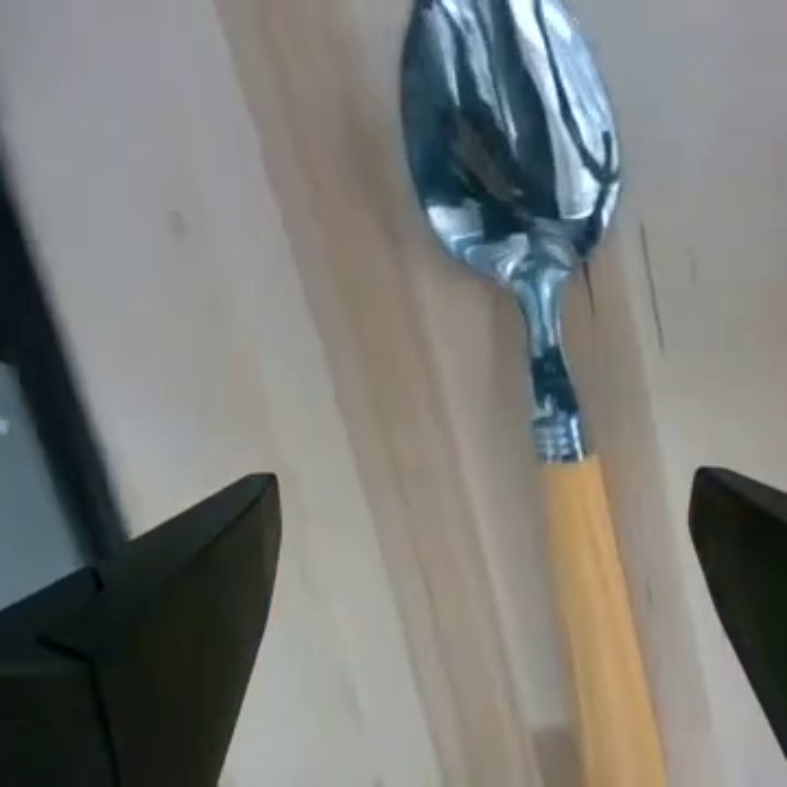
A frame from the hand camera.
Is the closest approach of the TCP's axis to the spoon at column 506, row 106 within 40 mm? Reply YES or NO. NO
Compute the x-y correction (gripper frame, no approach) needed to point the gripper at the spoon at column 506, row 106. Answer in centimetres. The gripper should go 0.2 cm right and 5.9 cm up.
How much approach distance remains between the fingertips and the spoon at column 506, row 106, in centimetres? I'd say 4.5 cm.
